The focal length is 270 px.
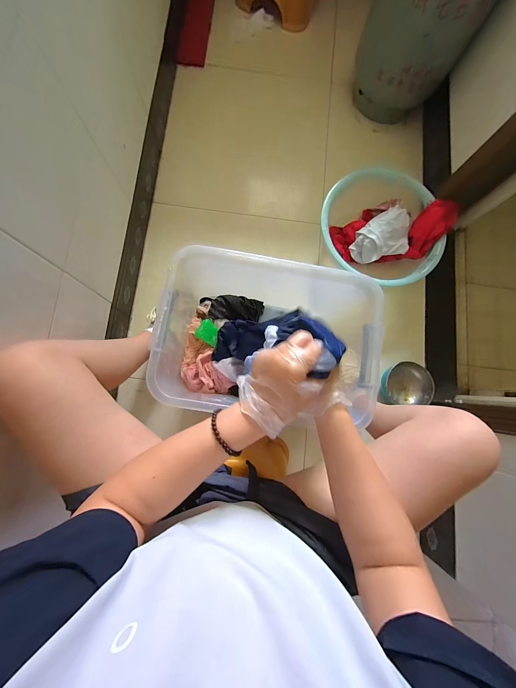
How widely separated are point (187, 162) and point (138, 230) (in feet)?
1.087

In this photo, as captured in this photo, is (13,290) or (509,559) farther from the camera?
(509,559)

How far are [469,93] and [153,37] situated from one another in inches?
36.94

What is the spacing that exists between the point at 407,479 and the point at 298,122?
1194 mm

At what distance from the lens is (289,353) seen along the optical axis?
29.7cm

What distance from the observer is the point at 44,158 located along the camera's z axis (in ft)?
1.460

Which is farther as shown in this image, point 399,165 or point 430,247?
point 399,165

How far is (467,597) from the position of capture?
63.6 centimetres

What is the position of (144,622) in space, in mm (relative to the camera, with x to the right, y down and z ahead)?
(-81, 197, 182)

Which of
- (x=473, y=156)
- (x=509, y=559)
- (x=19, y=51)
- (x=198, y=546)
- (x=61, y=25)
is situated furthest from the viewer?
(x=473, y=156)

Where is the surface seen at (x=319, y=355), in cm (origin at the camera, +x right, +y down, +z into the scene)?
(6.8, 1.4, 30.0)

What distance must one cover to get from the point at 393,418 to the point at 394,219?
2.109ft

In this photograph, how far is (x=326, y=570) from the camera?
26.1 centimetres

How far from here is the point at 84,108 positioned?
53.0cm

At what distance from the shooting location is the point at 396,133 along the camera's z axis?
3.326ft

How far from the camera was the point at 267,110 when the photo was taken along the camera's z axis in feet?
3.334

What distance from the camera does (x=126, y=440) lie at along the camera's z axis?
0.441m

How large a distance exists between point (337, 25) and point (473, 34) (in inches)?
20.58

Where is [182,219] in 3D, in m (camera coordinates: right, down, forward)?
(-0.253, -0.414, 0.888)

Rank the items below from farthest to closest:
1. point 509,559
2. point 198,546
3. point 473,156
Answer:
point 473,156 → point 509,559 → point 198,546

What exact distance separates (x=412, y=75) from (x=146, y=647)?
1308mm

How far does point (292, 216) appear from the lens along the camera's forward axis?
3.020 ft

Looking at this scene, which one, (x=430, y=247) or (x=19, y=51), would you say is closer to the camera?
(x=19, y=51)
